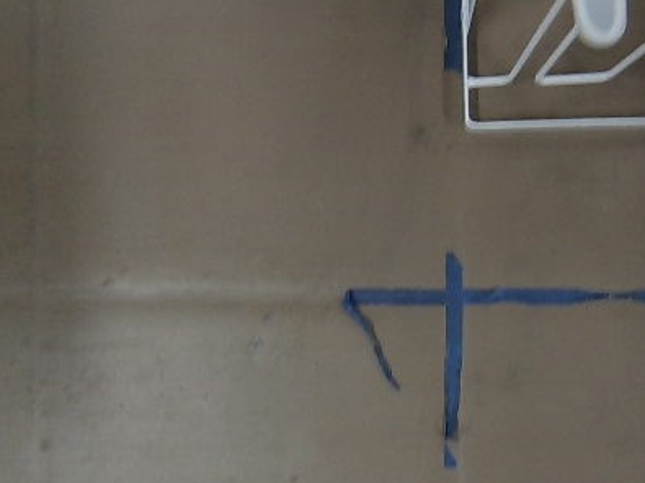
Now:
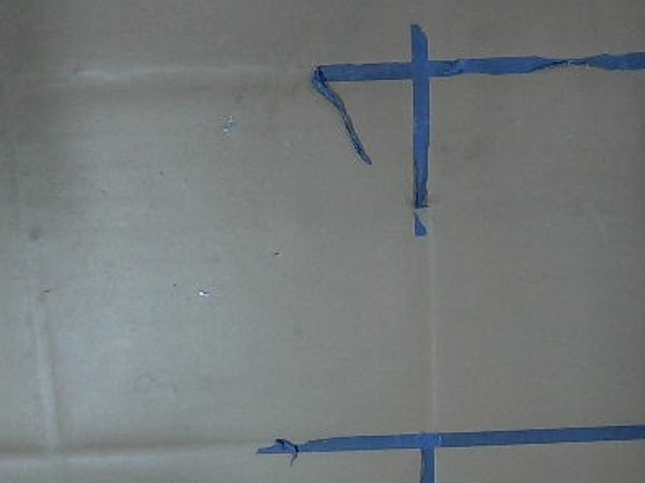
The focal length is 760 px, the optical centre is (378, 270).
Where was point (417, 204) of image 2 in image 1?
[447, 434]
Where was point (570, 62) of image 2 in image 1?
[611, 296]
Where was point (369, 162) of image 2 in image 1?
[398, 387]
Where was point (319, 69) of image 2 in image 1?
[350, 292]
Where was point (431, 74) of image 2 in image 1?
[466, 301]
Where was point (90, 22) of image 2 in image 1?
[126, 236]
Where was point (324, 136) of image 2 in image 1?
[351, 359]
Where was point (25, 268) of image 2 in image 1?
[32, 480]
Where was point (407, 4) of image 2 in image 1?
[443, 231]
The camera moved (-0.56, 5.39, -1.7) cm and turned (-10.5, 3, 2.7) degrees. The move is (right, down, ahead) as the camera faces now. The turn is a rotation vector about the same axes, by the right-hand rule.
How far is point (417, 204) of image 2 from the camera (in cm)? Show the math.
Same point in image 1: (447, 434)
Lens distortion: small
Without the rotation = (447, 434) rotated by (10.5, -3, -2.7) degrees = (410, 290)
Parallax in y = 290 - 204 = 86 px
Pixels from centre = 290 - 270 = 20 px
Depth = (focal length × move down - pixels from centre × move ahead) / parallax = (760 × 5.39 - 20 × (-1.7)) / 86 = (4096.4 - (-34)) / 86 = 4130.4 / 86 = 48.0 cm
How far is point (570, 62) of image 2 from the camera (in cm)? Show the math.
Same point in image 1: (611, 296)
Lens distortion: small
Without the rotation = (611, 296) rotated by (10.5, -3, -2.7) degrees = (568, 146)
Parallax in y = 146 - 62 = 84 px
Pixels from centre = 146 - 270 = -124 px
Depth = (focal length × move down - pixels from centre × move ahead) / parallax = (760 × 5.39 - (-124) × (-1.7)) / 84 = (4096.4 - 210.8) / 84 = 3885.6 / 84 = 46.3 cm
